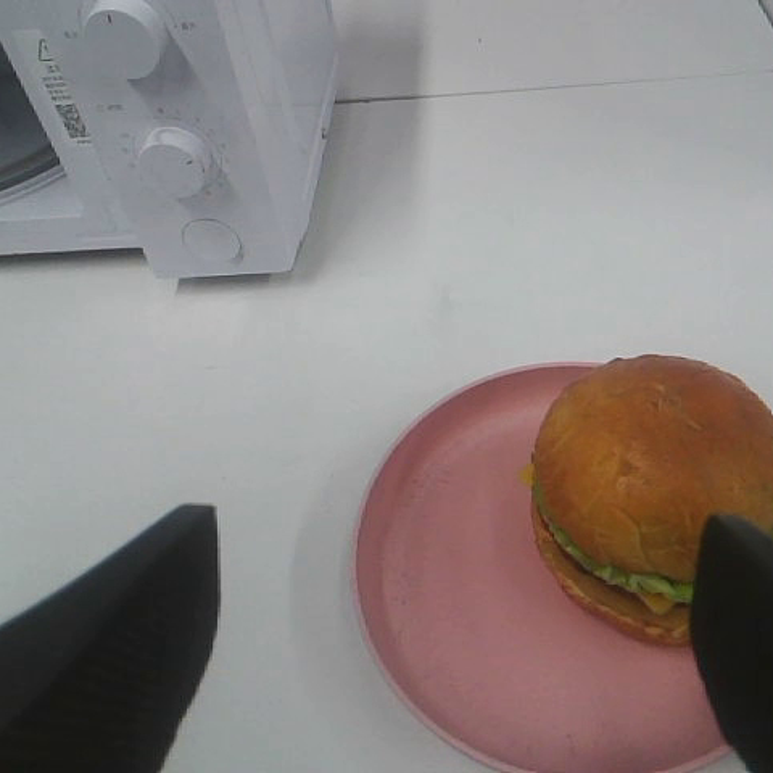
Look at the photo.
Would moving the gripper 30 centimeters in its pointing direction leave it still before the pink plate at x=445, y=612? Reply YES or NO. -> NO
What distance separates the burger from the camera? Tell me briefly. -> 30.5 centimeters or so.
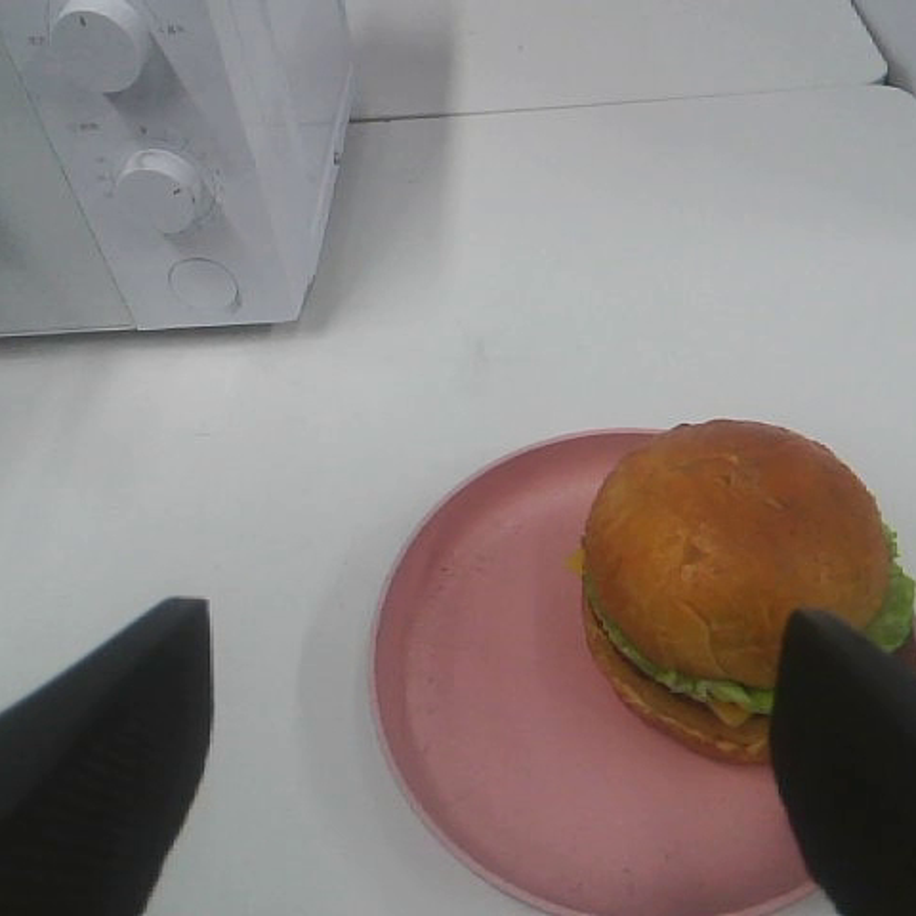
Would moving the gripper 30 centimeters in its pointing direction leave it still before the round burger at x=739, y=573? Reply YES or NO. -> NO
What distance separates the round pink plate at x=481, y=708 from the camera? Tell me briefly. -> 37.3 centimeters or so.
